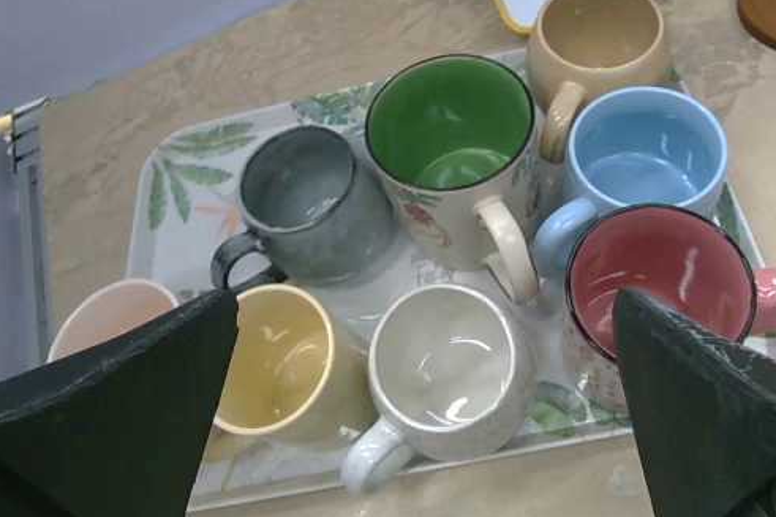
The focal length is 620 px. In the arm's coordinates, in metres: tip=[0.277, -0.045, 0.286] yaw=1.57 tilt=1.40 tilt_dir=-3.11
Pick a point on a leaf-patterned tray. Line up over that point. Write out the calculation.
Leaf-patterned tray: at (157, 195)
Where the gripper would land: (519, 473)
Error right in the image ≈ -0.291 m
Error up in the image ≈ 0.222 m
Image right, in the arm's axes = (cos(yaw), sin(yaw)) = (cos(1.57), sin(1.57)) = (0.001, 1.000)
Image up, in the arm's axes = (-sin(yaw), cos(yaw)) = (-1.000, 0.001)
Move = error right × image right + error up × image up = -0.291 × (0.001, 1.000) + 0.222 × (-1.000, 0.001) = (-0.222, -0.291) m
Goal = tip + move = (0.277, -0.045) + (-0.222, -0.291) = (0.055, -0.336) m
Length of the move = √((-0.222)² + (-0.291)²) = 0.366 m
Already lined up (within 0.02 m)? 0.366 ≥ 0.02, so no
